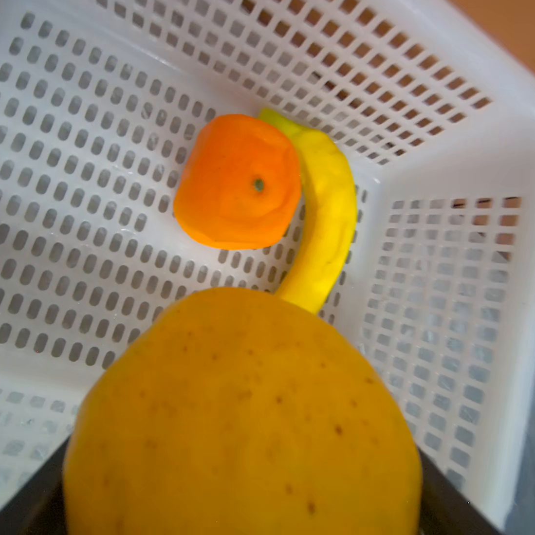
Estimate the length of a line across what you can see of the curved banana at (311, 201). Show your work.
Actual size ≈ 11.0 cm
Edges: (305, 127), (321, 307)
Size in pixels = sqrt((321 - 305)^2 + (307 - 127)^2) = 181 px
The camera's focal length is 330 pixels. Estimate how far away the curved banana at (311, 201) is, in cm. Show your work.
Distance = focal length * actual size / size in pixels = 330 * 11.0 / 181 = 20.1 cm
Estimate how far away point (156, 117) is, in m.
0.207
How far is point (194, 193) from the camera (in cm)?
16.9
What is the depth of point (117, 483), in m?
0.053
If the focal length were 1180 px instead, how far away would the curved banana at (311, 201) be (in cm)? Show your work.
Distance = focal length * actual size / size in pixels = 1180 * 11.0 / 181 = 71.7 cm
